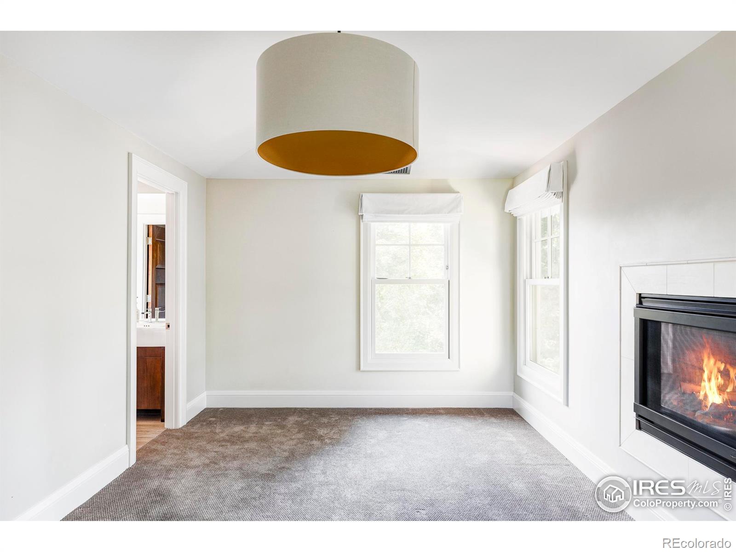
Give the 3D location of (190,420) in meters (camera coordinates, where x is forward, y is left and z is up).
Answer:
(4.08, 1.62, -1.32)

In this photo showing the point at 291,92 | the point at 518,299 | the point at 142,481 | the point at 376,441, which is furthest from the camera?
the point at 518,299

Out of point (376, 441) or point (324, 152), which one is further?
point (376, 441)

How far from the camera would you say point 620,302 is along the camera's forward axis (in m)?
2.58

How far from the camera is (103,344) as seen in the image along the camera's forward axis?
9.11 ft

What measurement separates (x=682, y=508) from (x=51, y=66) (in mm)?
3638

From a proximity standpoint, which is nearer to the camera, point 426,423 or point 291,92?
point 291,92

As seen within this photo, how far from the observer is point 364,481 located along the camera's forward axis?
2844mm

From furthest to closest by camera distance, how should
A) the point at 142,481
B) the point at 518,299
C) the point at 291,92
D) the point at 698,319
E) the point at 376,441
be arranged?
the point at 518,299 → the point at 376,441 → the point at 142,481 → the point at 698,319 → the point at 291,92

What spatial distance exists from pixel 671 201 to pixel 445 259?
8.15ft

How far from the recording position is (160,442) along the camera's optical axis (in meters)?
3.54

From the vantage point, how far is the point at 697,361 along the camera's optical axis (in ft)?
6.75

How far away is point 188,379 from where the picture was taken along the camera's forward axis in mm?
4105

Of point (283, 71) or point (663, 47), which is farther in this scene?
point (663, 47)

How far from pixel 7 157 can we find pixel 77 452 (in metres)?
1.62

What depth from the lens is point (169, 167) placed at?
144 inches

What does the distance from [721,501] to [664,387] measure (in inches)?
21.6

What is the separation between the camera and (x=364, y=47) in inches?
62.8

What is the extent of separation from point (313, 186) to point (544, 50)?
2.72 metres

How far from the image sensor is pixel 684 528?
6.53 feet

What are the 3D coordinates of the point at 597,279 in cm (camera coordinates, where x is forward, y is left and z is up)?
(285, -147, -2)

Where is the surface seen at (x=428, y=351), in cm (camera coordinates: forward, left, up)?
(455, -61, -77)

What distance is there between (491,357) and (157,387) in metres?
3.22
